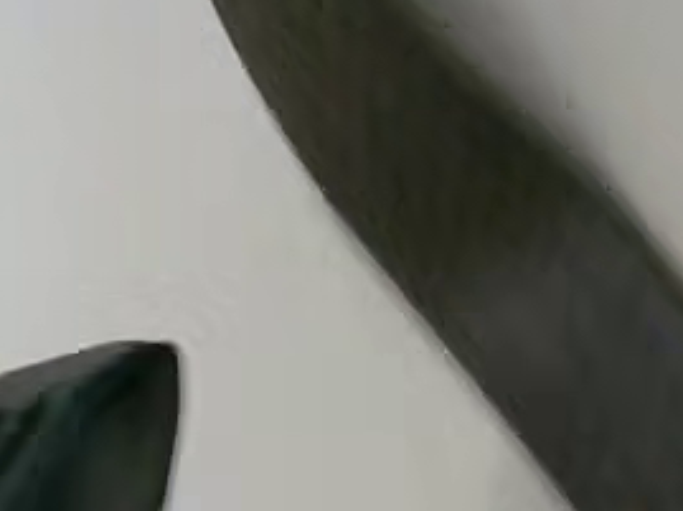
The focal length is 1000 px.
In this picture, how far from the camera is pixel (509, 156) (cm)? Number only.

11.9

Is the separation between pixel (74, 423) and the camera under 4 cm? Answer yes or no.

No

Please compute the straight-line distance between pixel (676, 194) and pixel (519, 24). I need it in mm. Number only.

31

